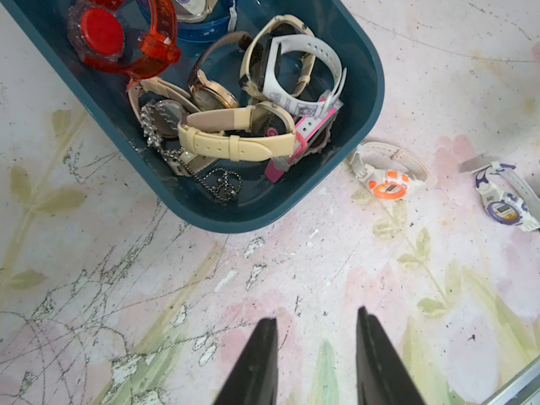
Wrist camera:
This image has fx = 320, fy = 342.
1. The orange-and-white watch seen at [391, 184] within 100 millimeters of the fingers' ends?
No.
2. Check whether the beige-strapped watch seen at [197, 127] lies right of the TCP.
No.
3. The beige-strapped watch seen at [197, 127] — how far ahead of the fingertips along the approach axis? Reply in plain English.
Around 133 millimeters forward.
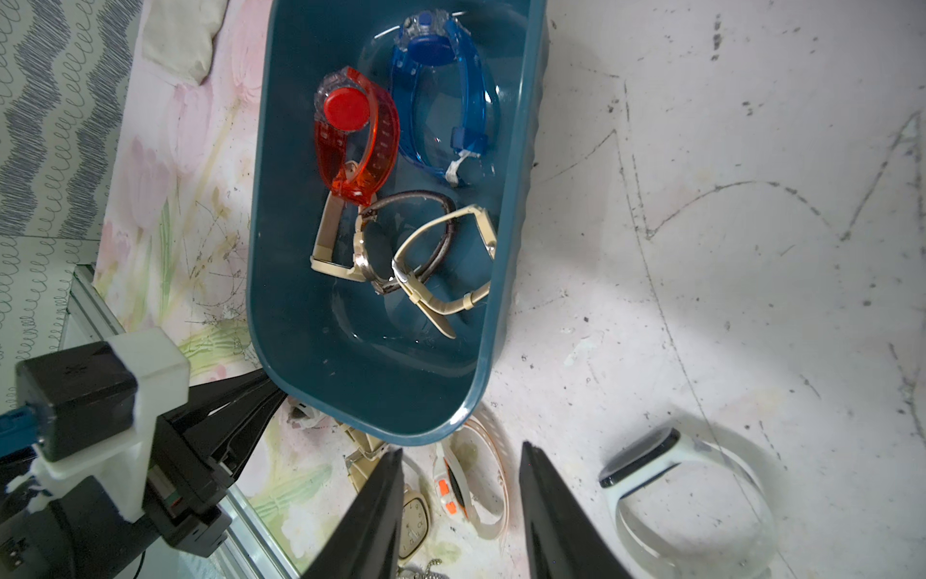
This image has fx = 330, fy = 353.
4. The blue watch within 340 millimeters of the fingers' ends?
Yes.
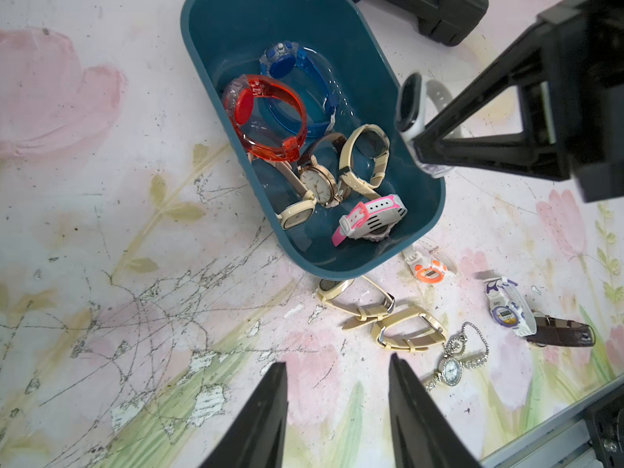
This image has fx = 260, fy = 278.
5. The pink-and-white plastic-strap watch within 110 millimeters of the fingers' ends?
No.
